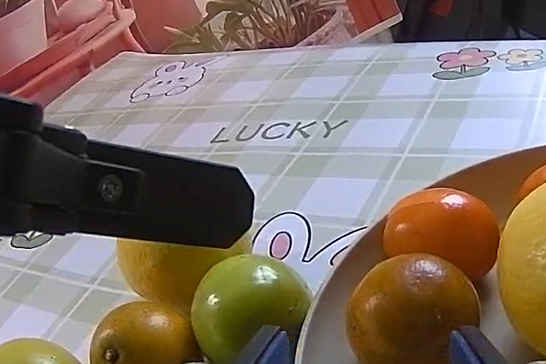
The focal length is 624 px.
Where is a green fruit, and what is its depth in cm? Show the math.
Location: (249, 303)
Edge pixels: (192, 330), (299, 275)
Apparent span = √((299 − 192)² + (330 − 275)²) = 120 px
Real span ≈ 4.2 cm
Depth = focal length × real span ÷ apparent span = 624 × 4.2 ÷ 120 = 21.8 cm
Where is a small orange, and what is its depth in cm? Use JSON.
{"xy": [143, 341], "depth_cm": 19.5}
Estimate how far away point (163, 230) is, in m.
0.117
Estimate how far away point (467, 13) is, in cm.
116.4
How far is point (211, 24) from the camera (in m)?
1.021
